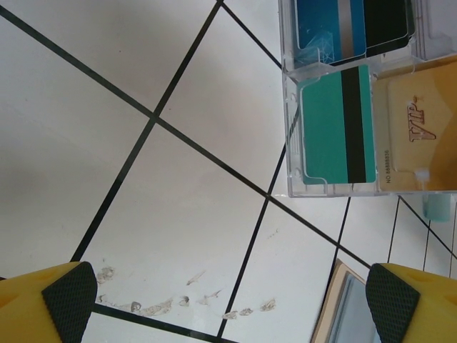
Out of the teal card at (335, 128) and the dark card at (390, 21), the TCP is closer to the teal card.
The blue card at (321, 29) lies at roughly 21.9 centimetres from the camera.
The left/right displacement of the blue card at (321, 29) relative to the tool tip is 7.1 centimetres to the right.
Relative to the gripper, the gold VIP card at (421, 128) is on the right.
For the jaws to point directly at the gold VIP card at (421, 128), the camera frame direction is up.
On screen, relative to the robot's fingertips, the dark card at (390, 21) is higher.
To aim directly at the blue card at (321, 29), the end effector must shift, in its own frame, up.
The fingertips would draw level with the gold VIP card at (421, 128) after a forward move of 12.7 centimetres.
